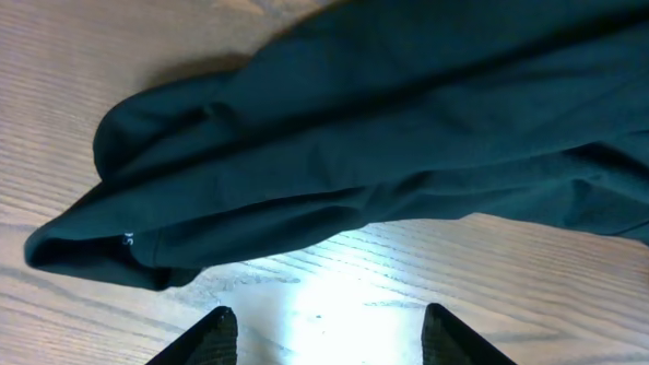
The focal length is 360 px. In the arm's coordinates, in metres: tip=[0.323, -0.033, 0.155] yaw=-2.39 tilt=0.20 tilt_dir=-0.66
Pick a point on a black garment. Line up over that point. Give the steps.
Black garment: pixel (425, 108)
Going straight down, the gripper lands at: (325, 199)
Gap right in the image ≈ 0.056 m
Gap up in the image ≈ 0.054 m
Image right, in the arm's axes = (cos(yaw), sin(yaw)) = (cos(-2.39), sin(-2.39)) = (-0.731, -0.683)
Image up, in the arm's axes = (-sin(yaw), cos(yaw)) = (0.683, -0.731)
Move = gap right × image right + gap up × image up = 0.056 × (-0.731, -0.683) + 0.054 × (0.683, -0.731) = (-0.004, -0.078) m
New position = tip + move = (0.323, -0.033) + (-0.004, -0.078) = (0.319, -0.111) m
Distance to move = √((-0.004)² + (-0.078)²) = 0.078 m
Lined up to begin with (within 0.02 m)? 0.078 ≥ 0.02, so no
